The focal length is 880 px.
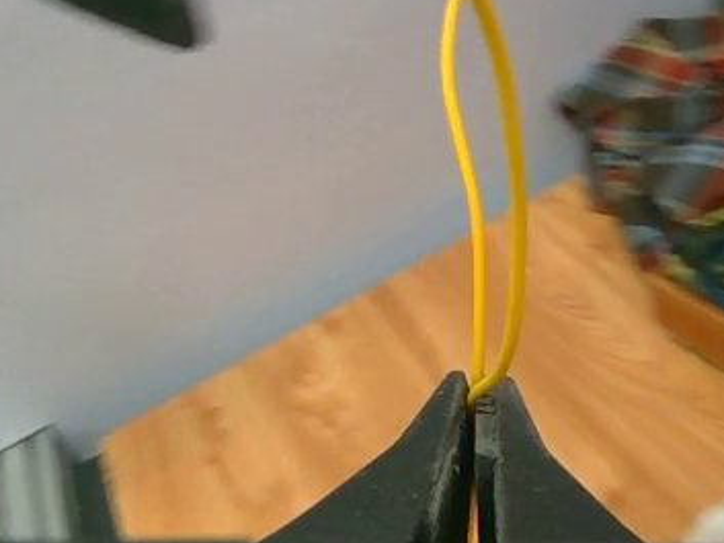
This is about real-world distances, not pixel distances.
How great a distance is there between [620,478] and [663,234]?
0.693ft

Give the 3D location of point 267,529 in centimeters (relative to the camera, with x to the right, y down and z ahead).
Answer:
(-6.1, 17.5, 61.5)

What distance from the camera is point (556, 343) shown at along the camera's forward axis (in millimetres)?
648

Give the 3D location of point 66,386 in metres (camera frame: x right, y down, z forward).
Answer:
(-0.239, 0.096, 0.782)

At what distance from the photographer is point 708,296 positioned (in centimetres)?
53.8

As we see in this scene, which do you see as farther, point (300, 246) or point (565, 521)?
point (300, 246)

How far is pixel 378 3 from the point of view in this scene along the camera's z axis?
0.72m

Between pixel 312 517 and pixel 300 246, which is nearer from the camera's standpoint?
pixel 312 517

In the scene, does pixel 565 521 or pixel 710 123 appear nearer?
pixel 565 521

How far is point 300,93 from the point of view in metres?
0.73

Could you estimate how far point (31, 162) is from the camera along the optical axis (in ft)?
2.26

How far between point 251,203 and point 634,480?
1.289 feet

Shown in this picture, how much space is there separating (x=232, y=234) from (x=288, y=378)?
0.13m

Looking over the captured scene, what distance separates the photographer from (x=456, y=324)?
2.317 ft

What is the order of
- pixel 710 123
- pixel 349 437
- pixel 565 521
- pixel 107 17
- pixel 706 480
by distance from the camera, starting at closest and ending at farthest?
pixel 565 521 < pixel 107 17 < pixel 706 480 < pixel 349 437 < pixel 710 123

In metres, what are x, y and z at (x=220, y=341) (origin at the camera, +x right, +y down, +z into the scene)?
(-0.120, 0.062, 0.811)

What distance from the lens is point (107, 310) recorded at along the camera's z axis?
0.76 meters

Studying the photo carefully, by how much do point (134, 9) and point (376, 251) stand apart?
0.62 metres

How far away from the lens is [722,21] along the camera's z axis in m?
0.78

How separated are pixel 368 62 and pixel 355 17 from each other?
0.126 ft

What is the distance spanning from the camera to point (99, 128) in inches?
27.20

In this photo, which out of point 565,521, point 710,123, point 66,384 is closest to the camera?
point 565,521

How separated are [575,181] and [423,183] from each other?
0.14 meters
